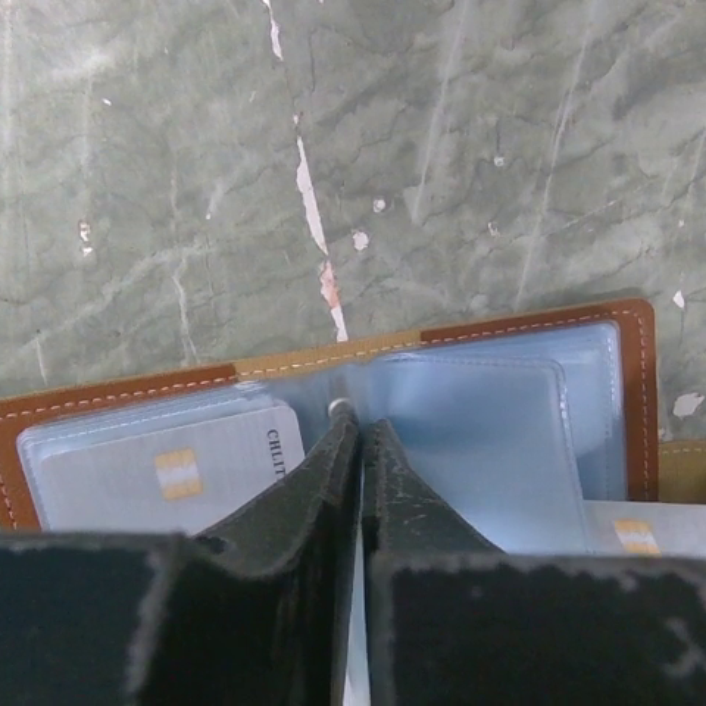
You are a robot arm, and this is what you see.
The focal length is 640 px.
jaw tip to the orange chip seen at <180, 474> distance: 42 mm
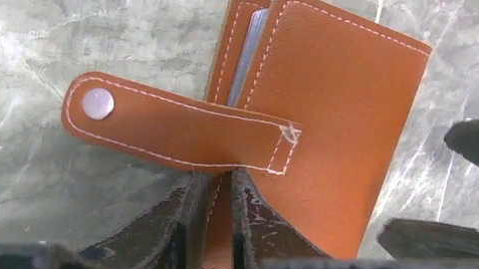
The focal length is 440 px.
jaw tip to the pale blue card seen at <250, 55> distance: 42 mm
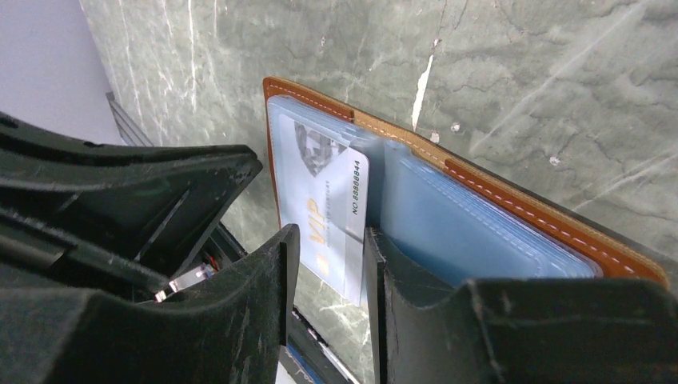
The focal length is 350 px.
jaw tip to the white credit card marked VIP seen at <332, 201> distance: 14 mm
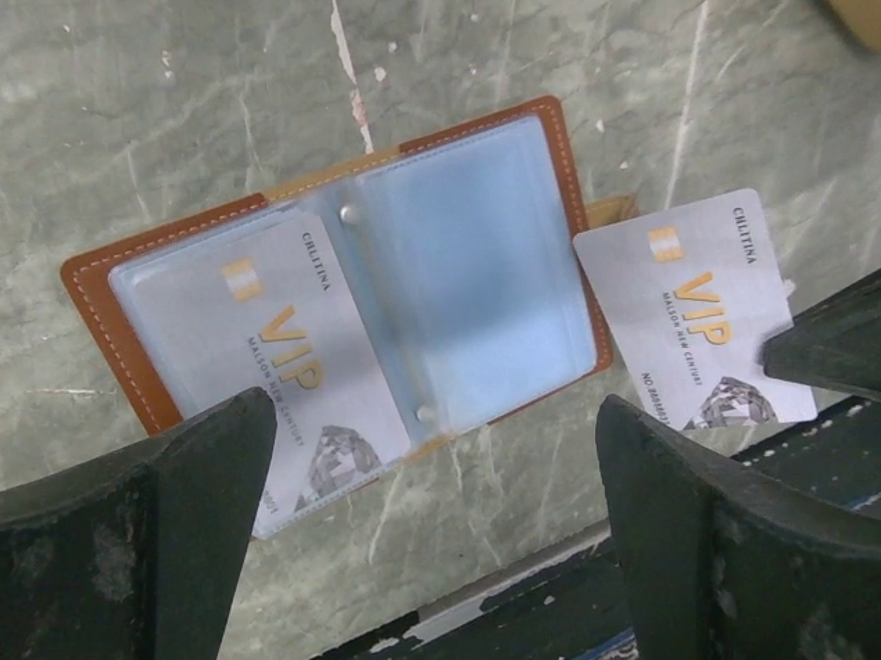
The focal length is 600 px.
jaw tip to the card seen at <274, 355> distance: 57 mm
